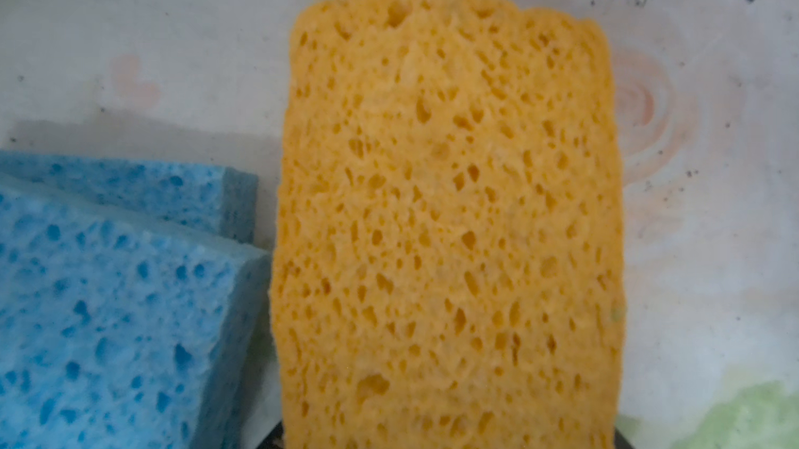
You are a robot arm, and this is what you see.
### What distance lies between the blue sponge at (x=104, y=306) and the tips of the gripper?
Close to 7.7 cm.

